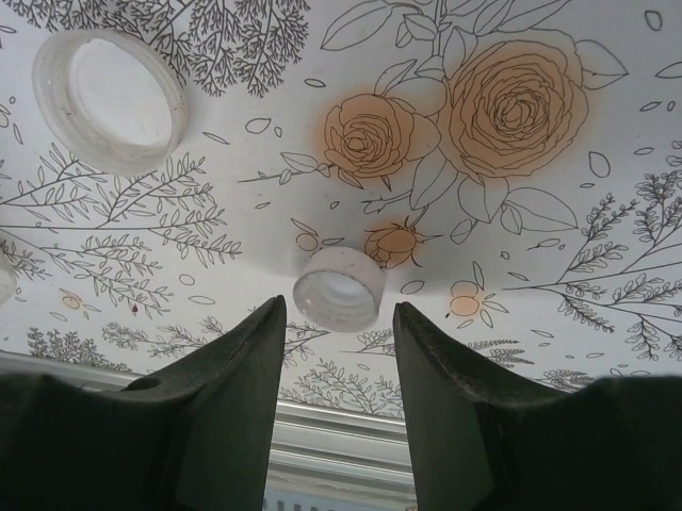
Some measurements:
So how far is pixel 227,365 from the wider white cap located at 111,98?
[A] 194 mm
[B] 94 mm
[B] 94 mm
What's the z-distance of the small white cap located at 337,287 from the camera?
[A] 17 mm
[B] 155 mm
[C] 74 mm
[D] 35 mm
[B] 155 mm
More than 200 mm between the camera and the wider white cap located at 111,98?
[A] No
[B] Yes
[A] No
Estimate the distance from the camera to pixel 227,365.
[A] 121 mm
[B] 85 mm
[B] 85 mm
Q: distance between pixel 355,297 and the small white cap located at 337,287?
8 mm
Pixel 260,253 is how far from the camera?
[A] 157 mm
[B] 84 mm
[C] 295 mm
[D] 45 mm
[A] 157 mm
distance from camera to pixel 355,297?
[A] 154 mm
[B] 271 mm
[C] 477 mm
[A] 154 mm
For pixel 373,400 and pixel 337,448, which is farther from the camera?
[A] pixel 373,400
[B] pixel 337,448
[B] pixel 337,448
